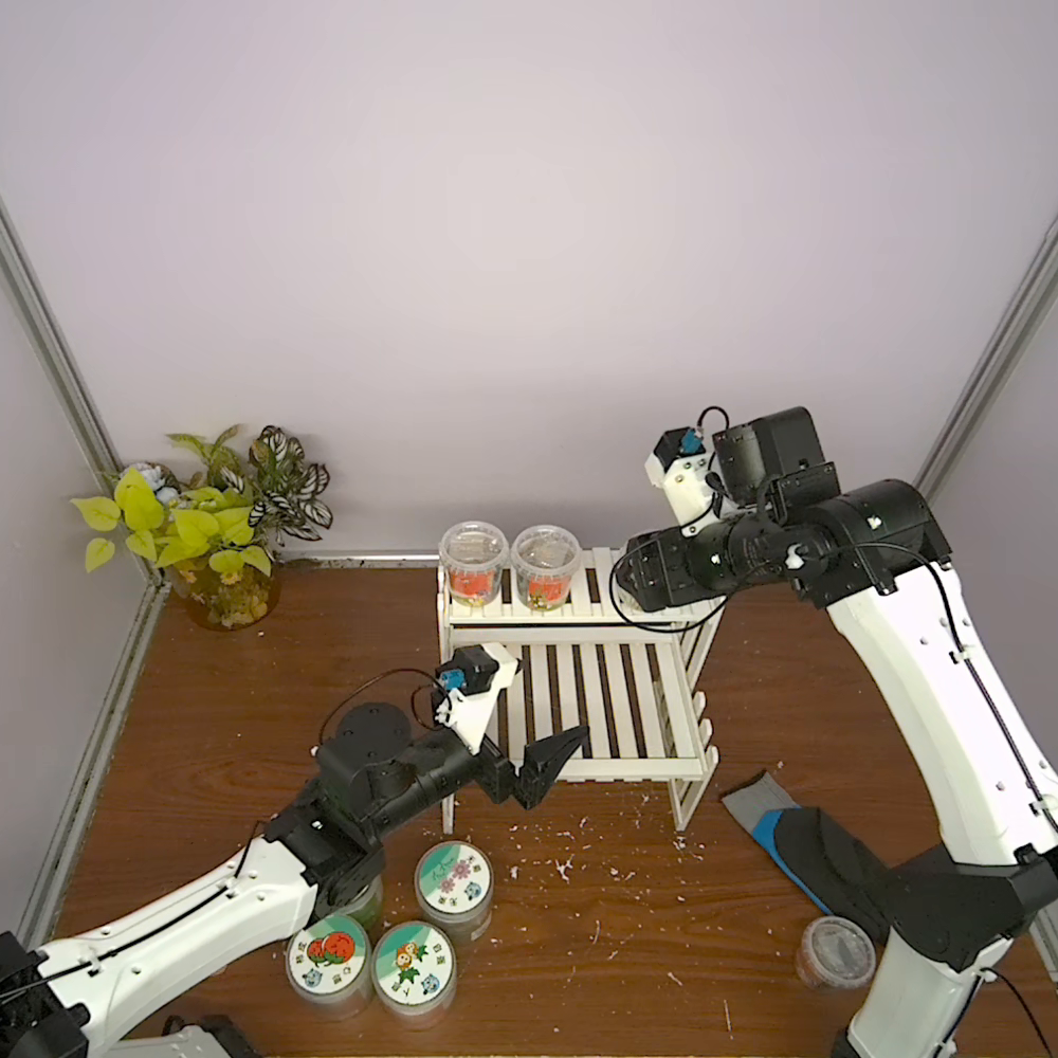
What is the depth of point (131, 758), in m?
1.030
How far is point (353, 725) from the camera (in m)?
0.583
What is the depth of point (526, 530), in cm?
78.2
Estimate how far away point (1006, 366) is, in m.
0.966
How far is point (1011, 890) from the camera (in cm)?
42.8
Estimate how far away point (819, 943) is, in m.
0.796
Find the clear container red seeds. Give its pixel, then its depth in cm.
(474, 552), 76.8 cm
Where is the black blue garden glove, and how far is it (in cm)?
(806, 837), 92.3 cm
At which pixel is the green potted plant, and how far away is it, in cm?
(216, 529), 97.8 cm
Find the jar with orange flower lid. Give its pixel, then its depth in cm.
(415, 965), 76.0 cm
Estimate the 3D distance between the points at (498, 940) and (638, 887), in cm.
17.5
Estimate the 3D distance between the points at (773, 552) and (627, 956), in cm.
52.9
